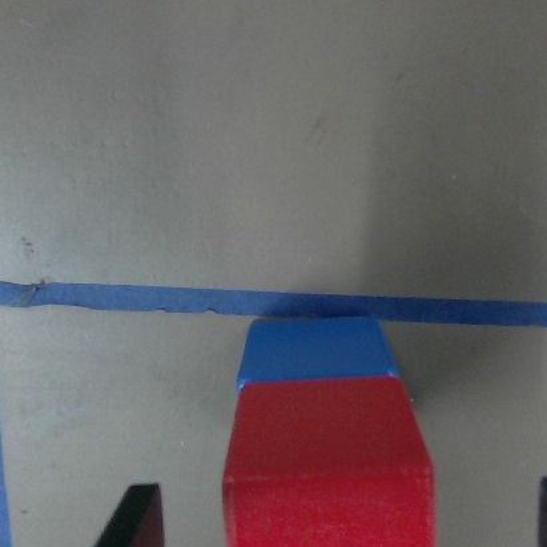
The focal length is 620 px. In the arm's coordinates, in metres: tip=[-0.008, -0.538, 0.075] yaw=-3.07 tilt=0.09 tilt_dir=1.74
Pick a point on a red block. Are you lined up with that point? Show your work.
Red block: at (328, 486)
Going straight down, the gripper lands at: (346, 494)
Gap right in the picture ≈ -0.005 m
Gap up in the picture ≈ 0.011 m
Picture right, in the arm's axes = (cos(yaw), sin(yaw)) = (cos(-3.07), sin(-3.07)) = (-0.997, -0.072)
Picture up, in the arm's axes = (-sin(yaw), cos(yaw)) = (0.072, -0.997)
Move = gap right × picture right + gap up × picture up = -0.005 × (-0.997, -0.072) + 0.011 × (0.072, -0.997) = (0.006, -0.011) m
Goal = tip + move = (-0.008, -0.538) + (0.006, -0.011) = (-0.002, -0.549) m
Distance to move = √(0.006² + (-0.011)²) = 0.013 m
Lined up (within 0.02 m)? 0.013 < 0.02, so yes
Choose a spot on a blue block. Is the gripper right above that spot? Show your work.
Blue block: at (314, 349)
Going straight down, the gripper lands at: (346, 494)
Gap right in the picture ≈ -0.006 m
Gap up in the picture ≈ 0.023 m
Picture right, in the arm's axes = (cos(yaw), sin(yaw)) = (cos(-3.07), sin(-3.07)) = (-0.997, -0.072)
Picture up, in the arm's axes = (-sin(yaw), cos(yaw)) = (0.072, -0.997)
Move = gap right × picture right + gap up × picture up = -0.006 × (-0.997, -0.072) + 0.023 × (0.072, -0.997) = (0.008, -0.022) m
Goal = tip + move = (-0.008, -0.538) + (0.008, -0.022) = (0.000, -0.560) m
Distance to move = √(0.008² + (-0.022)²) = 0.023 m
Lined up (within 0.02 m)? 0.023 ≥ 0.02, so no
